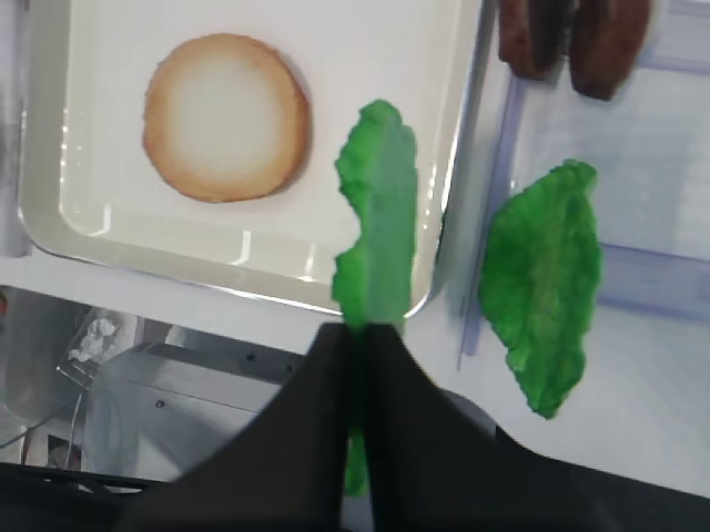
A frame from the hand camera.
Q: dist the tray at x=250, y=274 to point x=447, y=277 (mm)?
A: 120
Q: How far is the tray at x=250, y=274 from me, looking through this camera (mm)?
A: 334
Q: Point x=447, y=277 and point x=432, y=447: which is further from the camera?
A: point x=447, y=277
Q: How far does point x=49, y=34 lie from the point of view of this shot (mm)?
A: 322
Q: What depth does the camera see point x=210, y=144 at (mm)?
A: 308
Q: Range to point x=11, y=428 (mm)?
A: 1338
